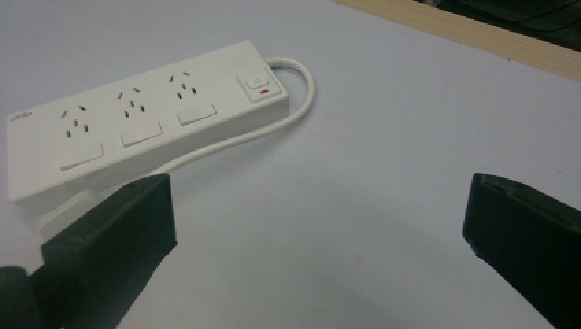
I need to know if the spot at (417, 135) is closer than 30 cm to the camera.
Yes

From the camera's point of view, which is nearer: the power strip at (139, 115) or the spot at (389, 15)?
power strip at (139, 115)

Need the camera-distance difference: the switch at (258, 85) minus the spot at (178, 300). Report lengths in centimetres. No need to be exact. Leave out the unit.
7

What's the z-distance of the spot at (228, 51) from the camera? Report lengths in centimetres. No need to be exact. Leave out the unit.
28

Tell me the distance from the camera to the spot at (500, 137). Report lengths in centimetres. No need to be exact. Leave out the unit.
25

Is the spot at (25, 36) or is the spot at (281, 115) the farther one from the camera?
spot at (25, 36)

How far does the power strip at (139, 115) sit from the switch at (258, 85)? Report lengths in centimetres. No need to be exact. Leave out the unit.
10

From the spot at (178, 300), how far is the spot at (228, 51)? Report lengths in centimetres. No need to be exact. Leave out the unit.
22

